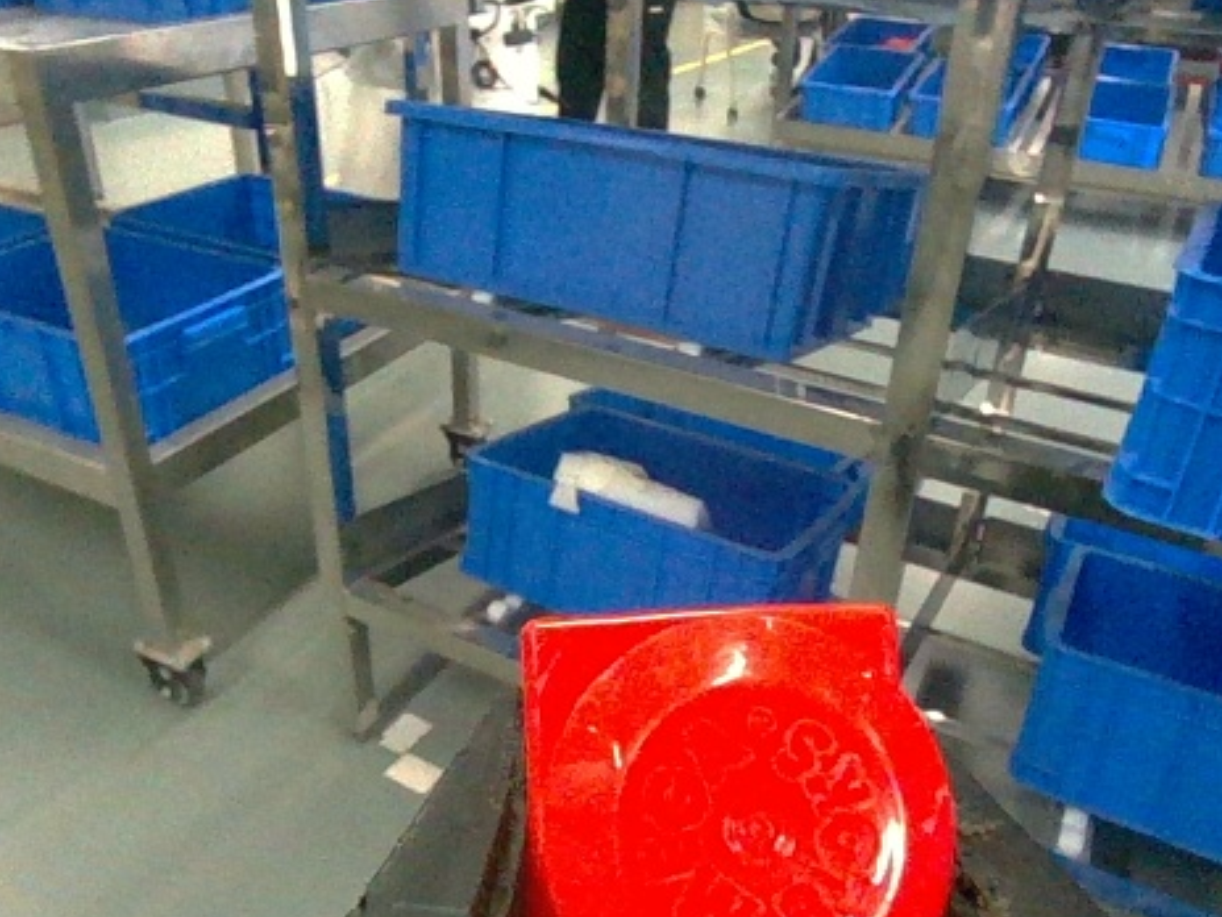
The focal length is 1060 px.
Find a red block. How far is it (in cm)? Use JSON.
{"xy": [738, 823], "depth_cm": 7.0}
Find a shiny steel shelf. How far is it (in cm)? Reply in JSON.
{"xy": [609, 349], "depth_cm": 96.9}
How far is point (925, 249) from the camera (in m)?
0.783
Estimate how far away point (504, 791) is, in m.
0.082
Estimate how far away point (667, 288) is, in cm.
97.9
